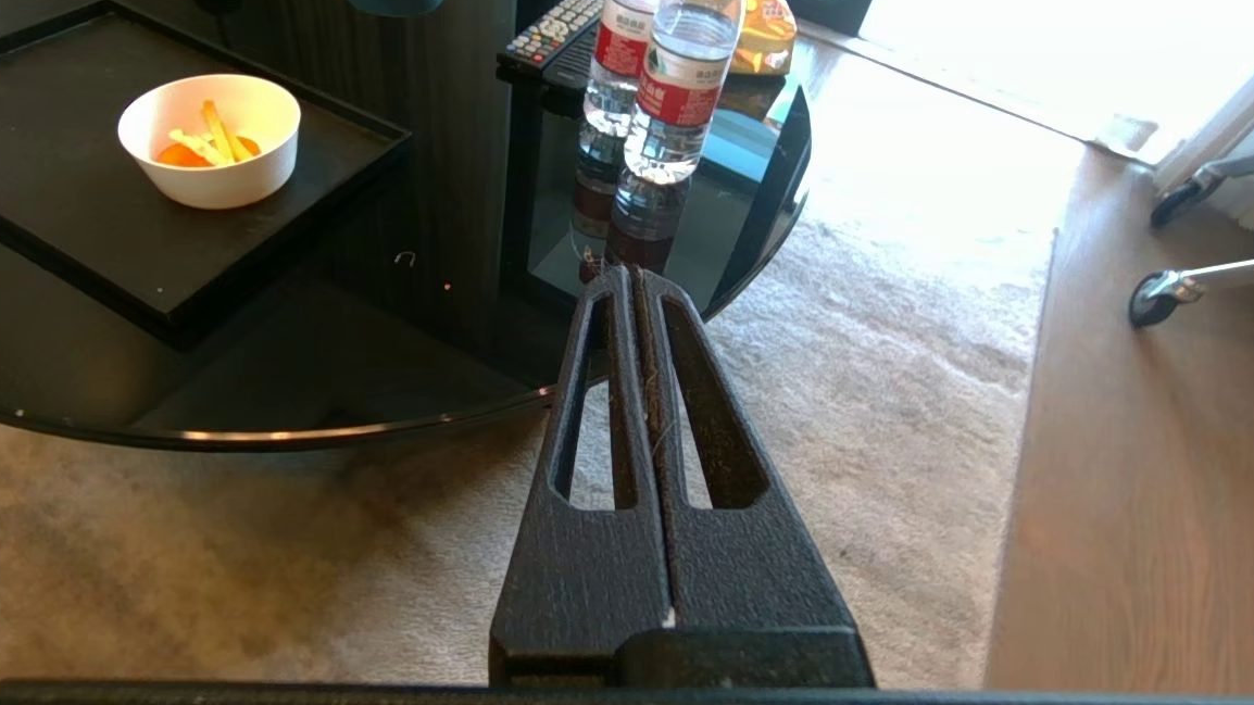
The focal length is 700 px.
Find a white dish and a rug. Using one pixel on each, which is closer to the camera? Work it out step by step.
White dish: pixel (258, 109), depth ≈ 53.9 cm
Rug: pixel (109, 562), depth ≈ 74.3 cm
Compare the depths: 53.9 < 74.3
Closer to the camera: white dish
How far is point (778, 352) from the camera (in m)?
1.082
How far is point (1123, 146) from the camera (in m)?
1.638
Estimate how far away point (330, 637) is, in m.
0.722
